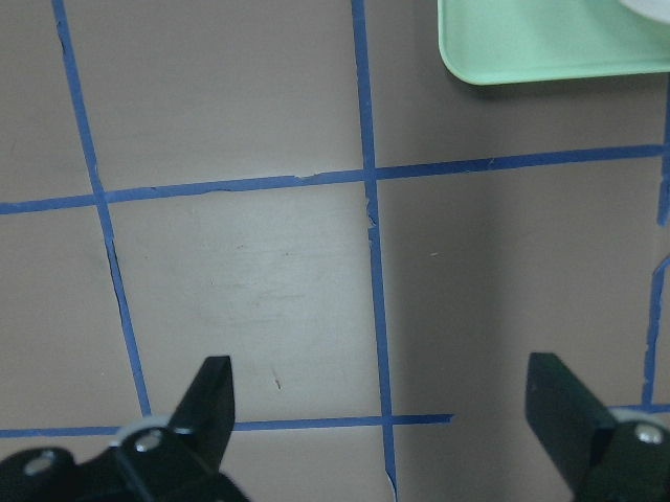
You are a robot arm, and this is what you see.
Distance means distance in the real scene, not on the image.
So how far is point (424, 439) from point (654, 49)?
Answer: about 15.2 inches
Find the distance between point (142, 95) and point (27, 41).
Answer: about 4.1 inches
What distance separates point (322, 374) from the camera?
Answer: about 18.2 inches
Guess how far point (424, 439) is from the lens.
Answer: about 18.6 inches
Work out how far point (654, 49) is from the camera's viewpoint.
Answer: about 14.6 inches
